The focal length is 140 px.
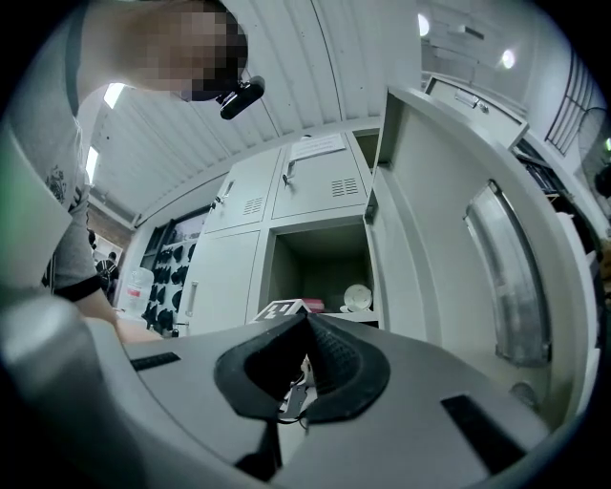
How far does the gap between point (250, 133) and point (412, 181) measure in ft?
6.279

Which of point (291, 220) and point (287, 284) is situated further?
point (287, 284)

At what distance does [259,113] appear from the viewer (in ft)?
3.913

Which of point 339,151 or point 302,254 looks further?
point 302,254

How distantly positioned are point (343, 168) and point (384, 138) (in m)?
0.277

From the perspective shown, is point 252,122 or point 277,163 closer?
point 277,163

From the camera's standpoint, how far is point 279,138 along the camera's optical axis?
1.466 meters

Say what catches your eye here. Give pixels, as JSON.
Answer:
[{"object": "ribbed white ceiling", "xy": [314, 76]}]

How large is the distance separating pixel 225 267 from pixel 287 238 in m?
0.208

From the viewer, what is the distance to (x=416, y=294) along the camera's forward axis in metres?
0.117

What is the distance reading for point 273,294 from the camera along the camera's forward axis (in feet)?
1.218

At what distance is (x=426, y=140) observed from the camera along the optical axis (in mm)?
96

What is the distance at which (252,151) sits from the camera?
1528 mm

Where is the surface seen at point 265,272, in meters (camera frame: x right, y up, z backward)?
(-0.101, -0.073, -0.340)

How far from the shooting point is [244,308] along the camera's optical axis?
0.301 m

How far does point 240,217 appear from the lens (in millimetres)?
449

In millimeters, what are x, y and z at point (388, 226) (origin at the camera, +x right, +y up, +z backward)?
(115, 23, -189)

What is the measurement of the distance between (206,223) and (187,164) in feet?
6.848
